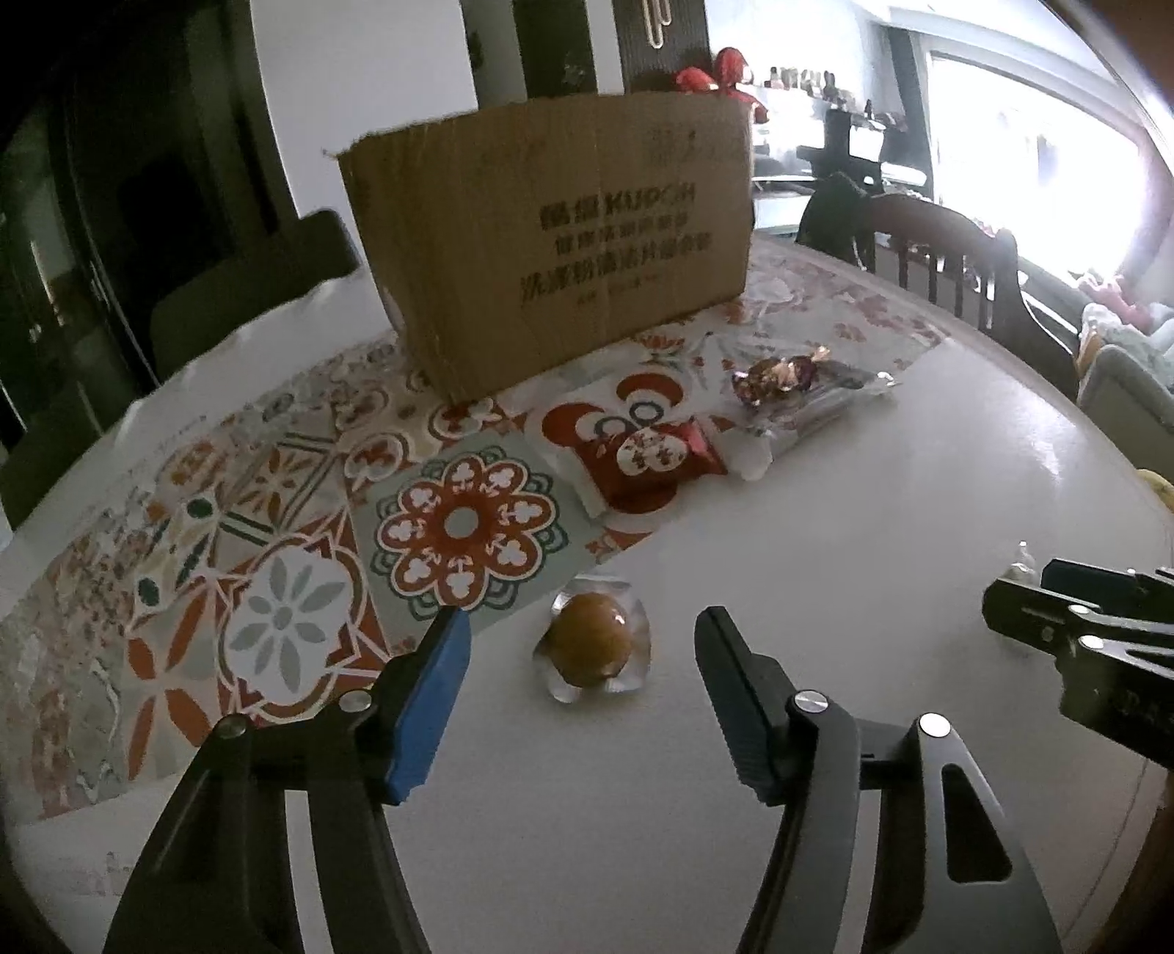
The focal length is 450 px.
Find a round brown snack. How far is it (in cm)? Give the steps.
Position in the image: (588, 641)
Endpoints: (568, 600), (607, 678)
Apparent size = √((607 - 568)² + (678 - 600)²) = 87 px
Real size ≈ 2.6 cm
Depth = focal length × real size / apparent size = 450 × 2.6 / 87 = 13.4 cm
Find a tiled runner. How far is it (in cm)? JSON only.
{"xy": [291, 551], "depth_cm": 17.9}
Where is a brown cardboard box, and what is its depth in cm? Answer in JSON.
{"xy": [532, 233], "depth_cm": 18.4}
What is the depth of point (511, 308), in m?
0.207
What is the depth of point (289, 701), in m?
0.129
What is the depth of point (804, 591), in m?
0.140
